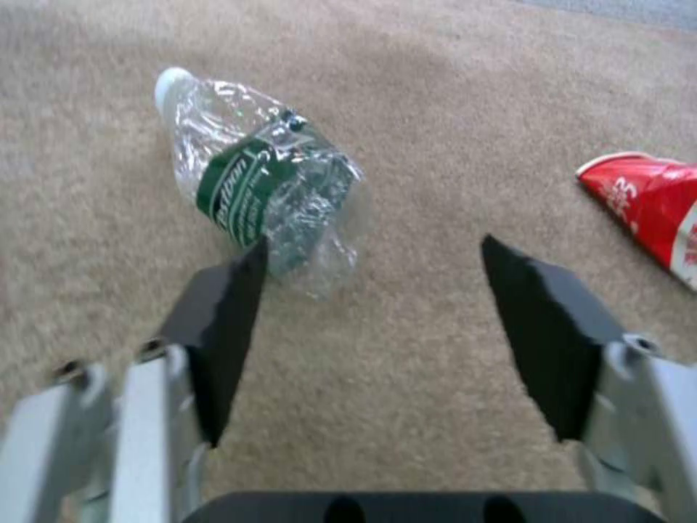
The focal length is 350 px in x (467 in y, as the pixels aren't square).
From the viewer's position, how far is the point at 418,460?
6.28 inches

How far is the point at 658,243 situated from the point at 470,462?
0.19 m

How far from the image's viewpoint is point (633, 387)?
0.08m

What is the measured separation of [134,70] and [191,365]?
0.33 metres

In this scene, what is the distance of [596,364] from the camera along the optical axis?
86 millimetres

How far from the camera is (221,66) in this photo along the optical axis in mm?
354

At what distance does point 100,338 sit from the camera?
173 mm

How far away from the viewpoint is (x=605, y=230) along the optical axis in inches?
10.95

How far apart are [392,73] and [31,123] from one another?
325 millimetres

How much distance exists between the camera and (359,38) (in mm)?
445

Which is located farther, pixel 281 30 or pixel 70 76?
pixel 281 30

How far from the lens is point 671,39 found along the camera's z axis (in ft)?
2.13

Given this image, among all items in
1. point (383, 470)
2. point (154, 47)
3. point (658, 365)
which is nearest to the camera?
point (658, 365)

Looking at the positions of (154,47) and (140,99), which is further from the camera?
(154,47)

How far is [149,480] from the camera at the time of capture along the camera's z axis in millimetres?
61

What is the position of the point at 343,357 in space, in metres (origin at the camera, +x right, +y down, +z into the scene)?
(-0.003, 0.038, 0.184)

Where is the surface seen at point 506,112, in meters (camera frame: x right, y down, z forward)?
(0.169, -0.119, 0.380)

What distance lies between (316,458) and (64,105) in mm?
292

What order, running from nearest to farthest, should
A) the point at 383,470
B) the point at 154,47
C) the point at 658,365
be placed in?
the point at 658,365 → the point at 383,470 → the point at 154,47

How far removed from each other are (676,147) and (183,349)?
1.679 feet

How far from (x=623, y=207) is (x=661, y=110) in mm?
280

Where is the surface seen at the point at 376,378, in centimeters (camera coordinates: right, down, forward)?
(1.4, 4.5, 18.0)
